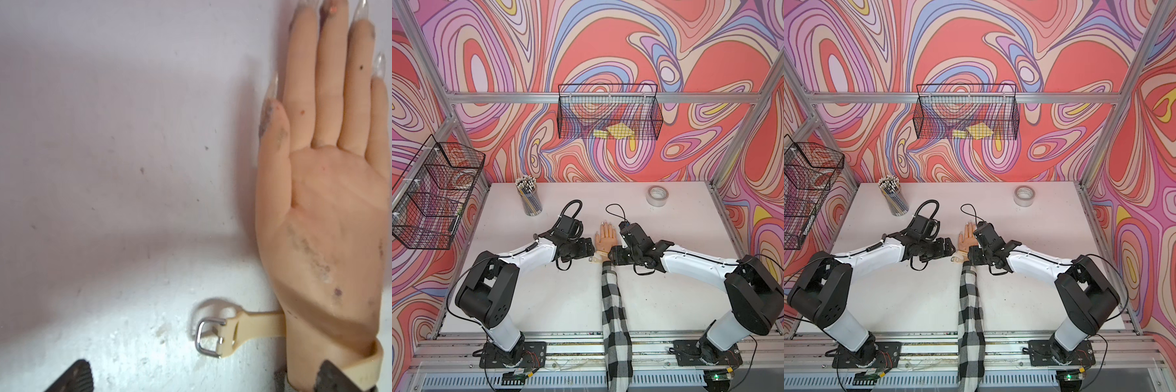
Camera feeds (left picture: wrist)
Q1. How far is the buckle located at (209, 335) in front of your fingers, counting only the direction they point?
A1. 0.044 m.

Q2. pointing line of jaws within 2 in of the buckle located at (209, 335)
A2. Yep.

